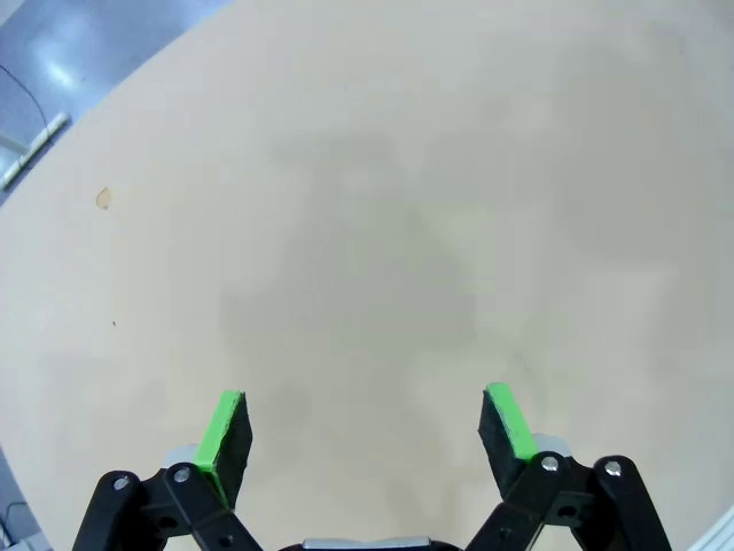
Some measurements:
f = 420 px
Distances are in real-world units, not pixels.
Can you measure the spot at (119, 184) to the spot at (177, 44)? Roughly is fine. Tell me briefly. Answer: Around 14cm.
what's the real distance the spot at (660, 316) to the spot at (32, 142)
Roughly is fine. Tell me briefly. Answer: About 221cm.
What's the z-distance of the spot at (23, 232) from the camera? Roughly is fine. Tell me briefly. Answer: Close to 30cm.
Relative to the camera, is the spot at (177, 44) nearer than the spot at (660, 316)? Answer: no
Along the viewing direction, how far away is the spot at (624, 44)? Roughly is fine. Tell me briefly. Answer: About 26cm.
